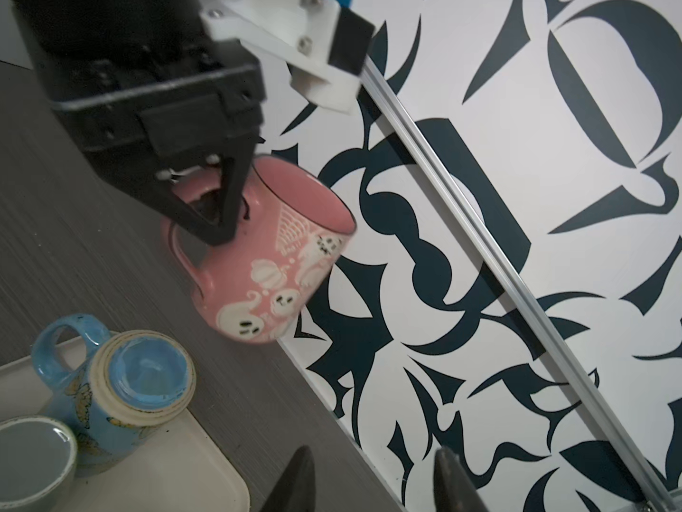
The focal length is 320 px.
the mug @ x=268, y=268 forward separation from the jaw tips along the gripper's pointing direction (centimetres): 12.7
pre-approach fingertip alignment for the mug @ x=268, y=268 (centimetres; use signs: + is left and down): +7.9, -0.1
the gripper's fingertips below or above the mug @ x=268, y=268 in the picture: below
